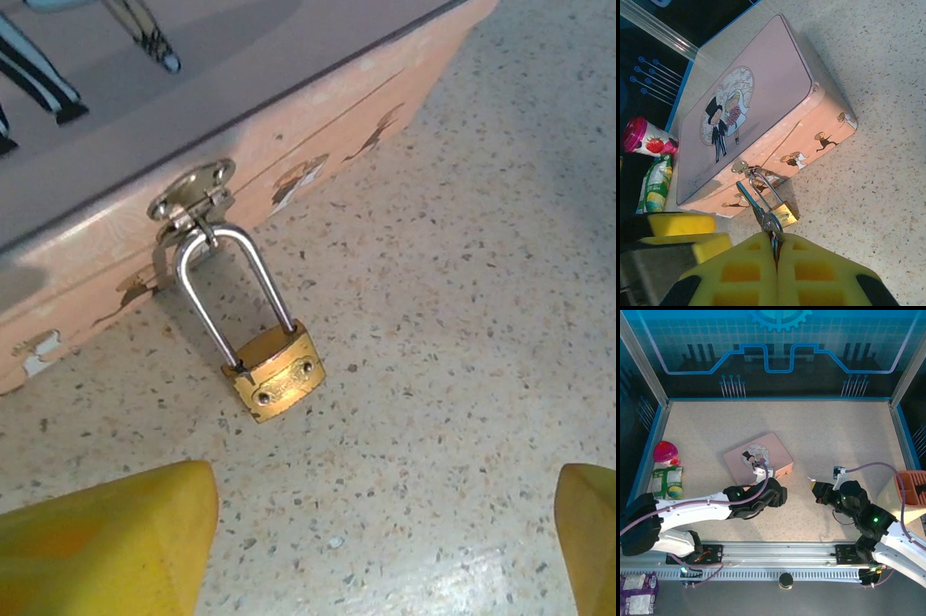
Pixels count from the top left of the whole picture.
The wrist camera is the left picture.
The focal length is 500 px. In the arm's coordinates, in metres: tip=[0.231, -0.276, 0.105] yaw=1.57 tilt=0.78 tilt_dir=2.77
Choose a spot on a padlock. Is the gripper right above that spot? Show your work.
Padlock: pixel (275, 370)
Spot straight below the gripper: (296, 461)
Error right in the picture ≈ -0.012 m
Error up in the picture ≈ 0.030 m
Picture right, in the arm's axes = (cos(yaw), sin(yaw)) = (cos(1.57), sin(1.57)) = (0.001, 1.000)
Picture up, in the arm's axes = (-sin(yaw), cos(yaw)) = (-1.000, 0.001)
Move = error right × picture right + error up × picture up = -0.012 × (0.001, 1.000) + 0.030 × (-1.000, 0.001) = (-0.030, -0.012) m
Target = tip + move = (0.231, -0.276) + (-0.030, -0.012) = (0.201, -0.288) m
Length of the move = √((-0.030)² + (-0.012)²) = 0.032 m
Lined up (within 0.02 m)? 0.032 ≥ 0.02, so no
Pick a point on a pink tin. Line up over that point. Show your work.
Pink tin: pixel (121, 116)
Spot straight below the gripper: (296, 461)
Error right in the picture ≈ -0.055 m
Error up in the picture ≈ 0.073 m
Picture right, in the arm's axes = (cos(yaw), sin(yaw)) = (cos(1.57), sin(1.57)) = (0.001, 1.000)
Picture up, in the arm's axes = (-sin(yaw), cos(yaw)) = (-1.000, 0.001)
Move = error right × picture right + error up × picture up = -0.055 × (0.001, 1.000) + 0.073 × (-1.000, 0.001) = (-0.073, -0.055) m
Target = tip + move = (0.231, -0.276) + (-0.073, -0.055) = (0.158, -0.331) m
Length of the move = √((-0.073)² + (-0.055)²) = 0.091 m
Already lined up (within 0.02 m)? 0.091 ≥ 0.02, so no
